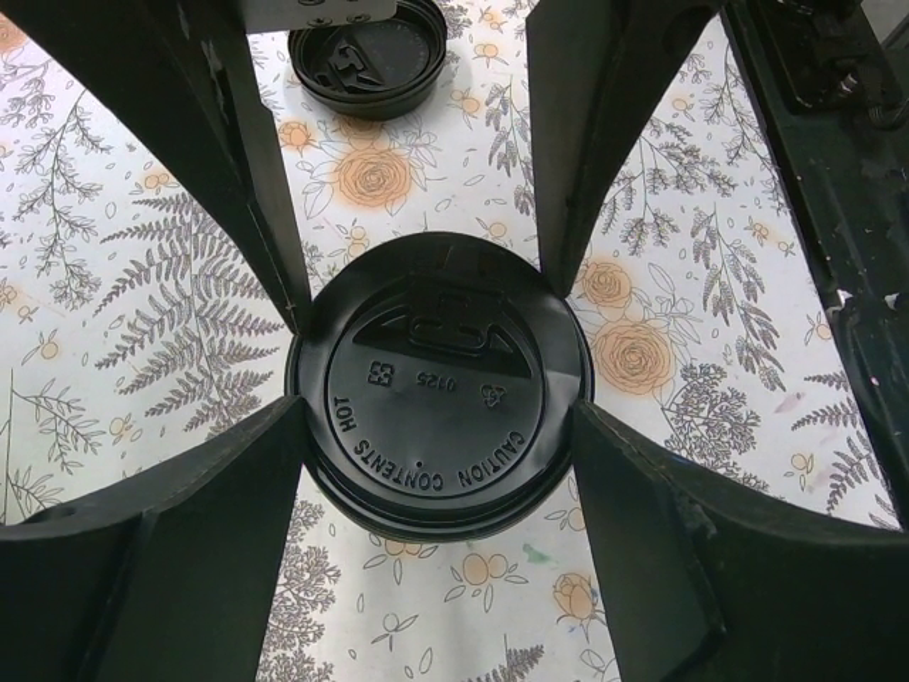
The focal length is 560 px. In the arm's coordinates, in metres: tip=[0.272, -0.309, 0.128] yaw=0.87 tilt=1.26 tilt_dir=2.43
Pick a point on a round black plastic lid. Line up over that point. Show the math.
Round black plastic lid: pixel (441, 370)
Where the gripper would land: (438, 413)
Error right in the image ≈ 0.000 m
Error up in the image ≈ 0.012 m
Image right, in the arm's axes = (cos(yaw), sin(yaw)) = (cos(0.87), sin(0.87)) = (0.645, 0.764)
Image up, in the arm's axes = (-sin(yaw), cos(yaw)) = (-0.764, 0.645)
Move = error right · image right + error up · image up = 0.000 · (0.645, 0.764) + 0.012 · (-0.764, 0.645) = (-0.009, 0.008) m
Target = tip + move = (0.272, -0.309) + (-0.009, 0.008) = (0.263, -0.301) m
Length of the move = √((-0.009)² + 0.008²) = 0.012 m
Lined up before moving (within 0.02 m)? 0.012 < 0.02, so yes
